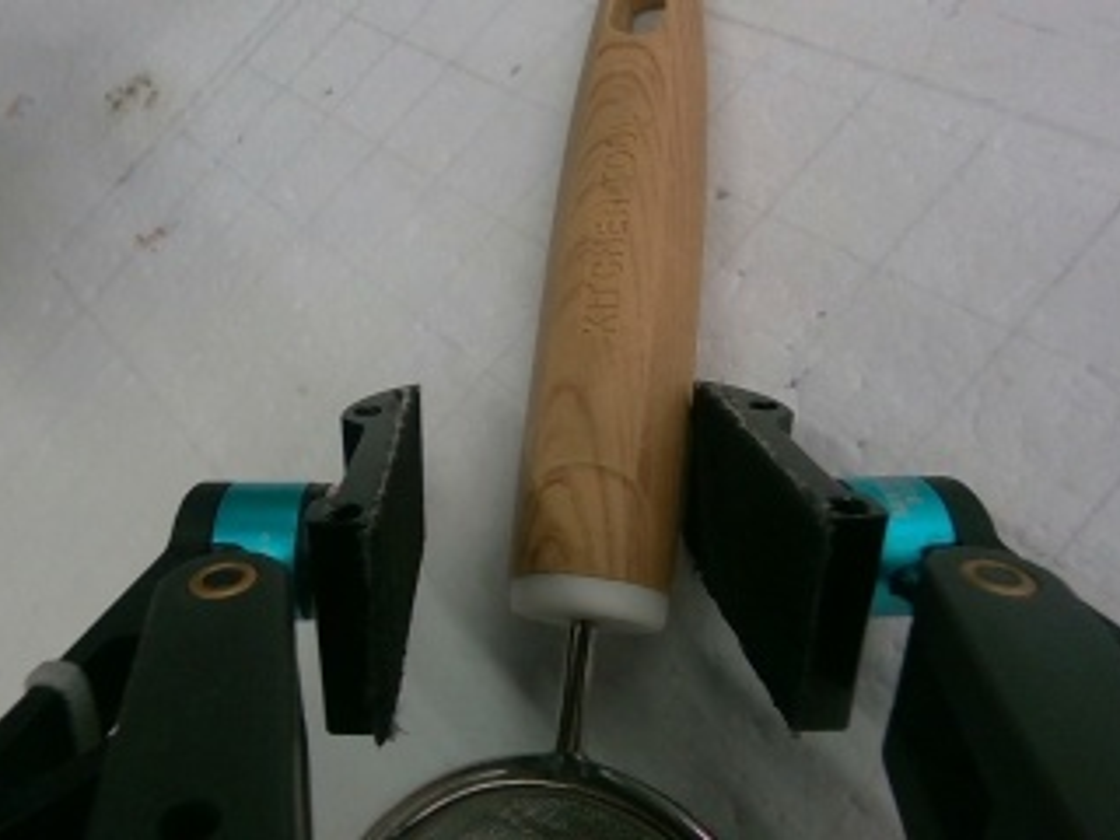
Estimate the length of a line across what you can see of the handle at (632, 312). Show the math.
Actual size ≈ 2.3 cm
Edge pixels: (545, 303), (695, 319)
Size in pixels = √((695 − 545)² + (319 − 303)²) = 151 px
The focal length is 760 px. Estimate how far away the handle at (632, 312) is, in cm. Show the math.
Depth = focal length × actual size ÷ size in pixels = 760 × 2.3 ÷ 151 = 11.6 cm
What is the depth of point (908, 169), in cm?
11.5
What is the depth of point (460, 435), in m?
0.13
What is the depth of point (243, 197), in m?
0.17
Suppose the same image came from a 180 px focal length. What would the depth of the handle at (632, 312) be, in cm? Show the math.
Depth = focal length × actual size ÷ size in pixels = 180 × 2.3 ÷ 151 = 2.7 cm
